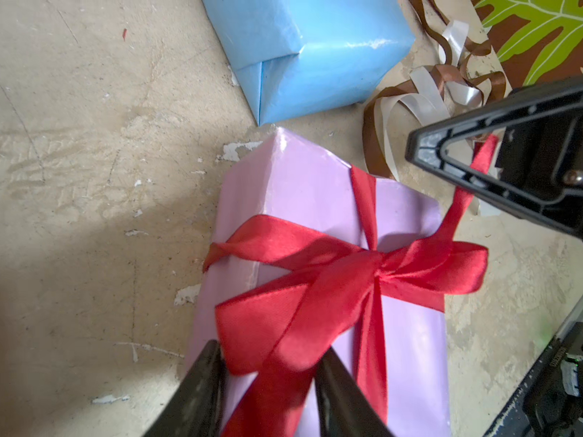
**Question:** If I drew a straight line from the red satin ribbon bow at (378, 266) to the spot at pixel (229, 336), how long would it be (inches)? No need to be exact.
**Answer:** Around 3 in.

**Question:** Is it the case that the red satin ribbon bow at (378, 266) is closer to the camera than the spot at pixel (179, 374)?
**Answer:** Yep.

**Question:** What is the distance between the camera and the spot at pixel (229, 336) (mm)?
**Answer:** The camera is 79 mm from the spot at pixel (229, 336).

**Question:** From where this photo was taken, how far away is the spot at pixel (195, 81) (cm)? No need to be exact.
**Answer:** 20 cm, roughly.

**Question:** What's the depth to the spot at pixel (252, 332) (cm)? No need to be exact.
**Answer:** Looks like 8 cm.

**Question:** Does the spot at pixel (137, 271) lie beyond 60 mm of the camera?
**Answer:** Yep.

